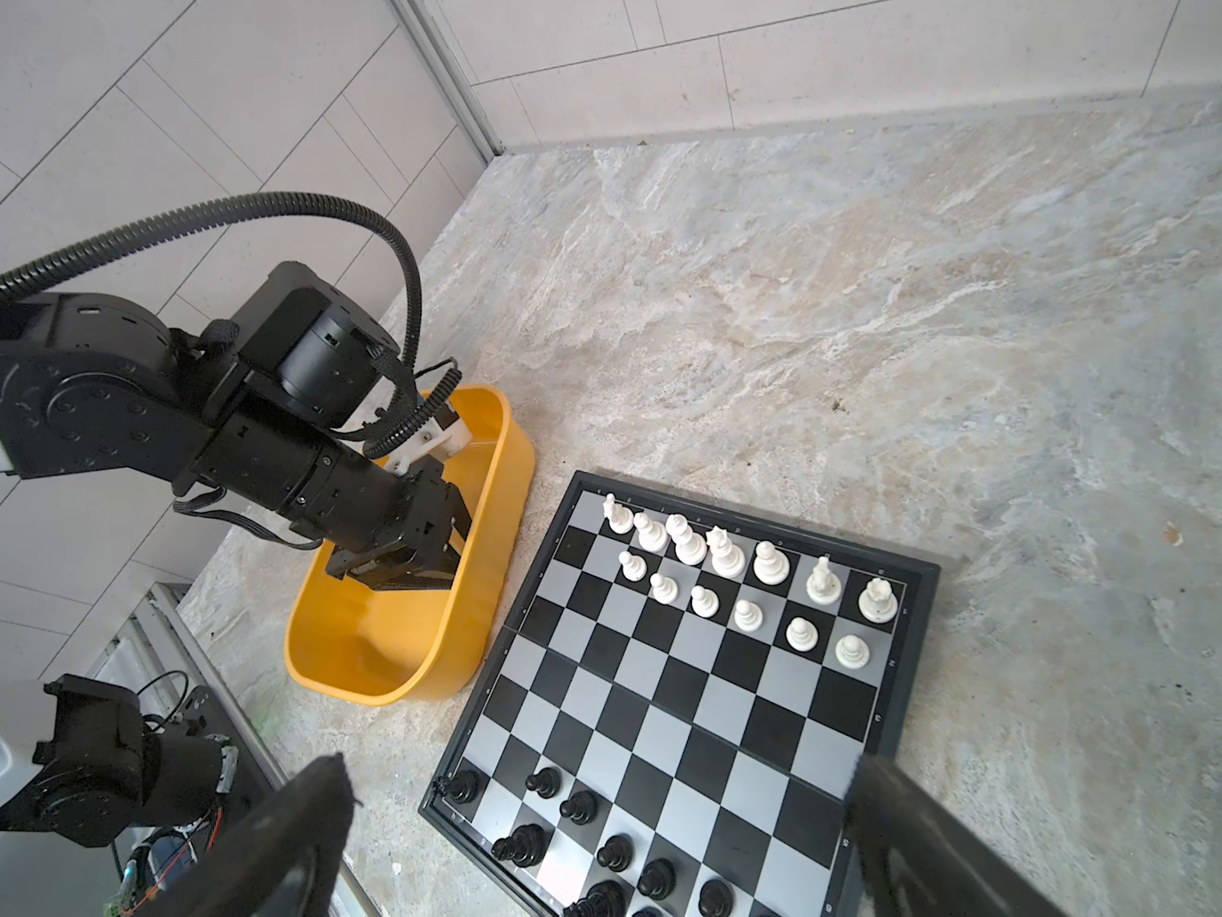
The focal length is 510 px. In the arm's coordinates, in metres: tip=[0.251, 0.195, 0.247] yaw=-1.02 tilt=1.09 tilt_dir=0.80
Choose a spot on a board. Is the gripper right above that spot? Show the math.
Board: pixel (716, 730)
Going straight down, the gripper lands at: (768, 822)
Error right in the picture ≈ -0.022 m
Error up in the picture ≈ 0.041 m
Picture right, in the arm's axes = (cos(yaw), sin(yaw)) = (cos(-1.02), sin(-1.02)) = (0.523, -0.852)
Picture up, in the arm's axes = (-sin(yaw), cos(yaw)) = (0.852, 0.523)
Move = error right × picture right + error up × picture up = -0.022 × (0.523, -0.852) + 0.041 × (0.852, 0.523) = (0.023, 0.040) m
Goal = tip + move = (0.251, 0.195) + (0.023, 0.040) = (0.274, 0.235) m
Distance to move = √(0.023² + 0.040²) = 0.046 m
Lined up (within 0.02 m)? 0.046 ≥ 0.02, so no
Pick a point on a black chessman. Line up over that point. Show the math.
Black chessman: pixel (523, 848)
Going straight down, the gripper lands at: (768, 822)
Error right in the picture ≈ -0.139 m
Error up in the picture ≈ -0.010 m
Picture right, in the arm's axes = (cos(yaw), sin(yaw)) = (cos(-1.02), sin(-1.02)) = (0.523, -0.852)
Picture up, in the arm's axes = (-sin(yaw), cos(yaw)) = (0.852, 0.523)
Move = error right × picture right + error up × picture up = -0.139 × (0.523, -0.852) + (-0.010) × (0.852, 0.523) = (-0.081, 0.113) m
Goal = tip + move = (0.251, 0.195) + (-0.081, 0.113) = (0.170, 0.308) m
Distance to move = √((-0.081)² + 0.113²) = 0.139 m
Lined up to begin with (within 0.02 m)? 0.139 ≥ 0.02, so no
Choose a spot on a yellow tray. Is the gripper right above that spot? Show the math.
Yellow tray: pixel (375, 647)
Going straight down, the gripper lands at: (768, 822)
Error right in the picture ≈ -0.314 m
Error up in the picture ≈ 0.128 m
Picture right, in the arm's axes = (cos(yaw), sin(yaw)) = (cos(-1.02), sin(-1.02)) = (0.523, -0.852)
Picture up, in the arm's axes = (-sin(yaw), cos(yaw)) = (0.852, 0.523)
Move = error right × picture right + error up × picture up = -0.314 × (0.523, -0.852) + 0.128 × (0.852, 0.523) = (-0.055, 0.334) m
Goal = tip + move = (0.251, 0.195) + (-0.055, 0.334) = (0.196, 0.529) m
Distance to move = √((-0.055)² + 0.334²) = 0.338 m
Lined up (within 0.02 m)? 0.338 ≥ 0.02, so no
